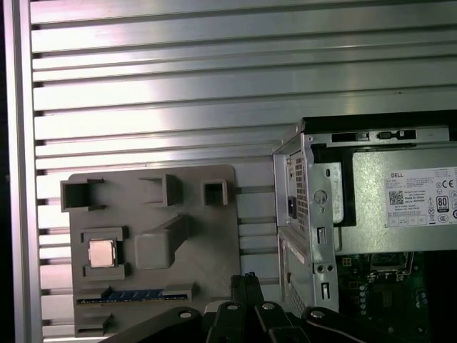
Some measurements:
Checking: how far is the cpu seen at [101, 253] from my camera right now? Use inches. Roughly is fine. 14 in
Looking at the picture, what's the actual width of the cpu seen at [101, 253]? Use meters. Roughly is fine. 0.03 m
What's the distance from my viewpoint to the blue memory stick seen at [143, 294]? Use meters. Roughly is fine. 0.35 m
